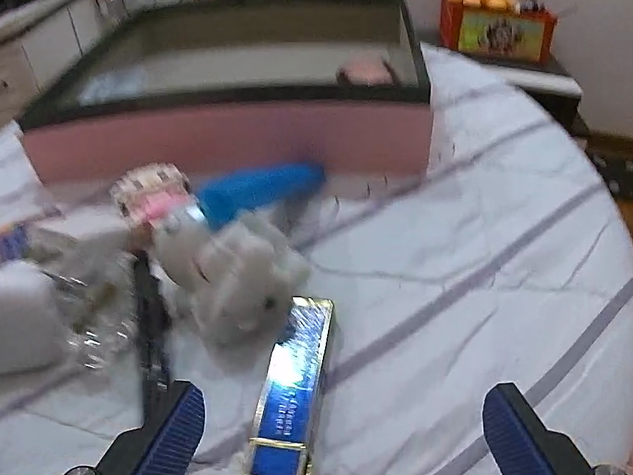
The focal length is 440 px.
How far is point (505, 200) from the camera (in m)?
0.24
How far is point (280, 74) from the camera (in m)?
0.35
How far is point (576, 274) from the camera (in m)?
0.20
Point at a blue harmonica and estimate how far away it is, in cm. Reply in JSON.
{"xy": [276, 461], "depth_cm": 13.9}
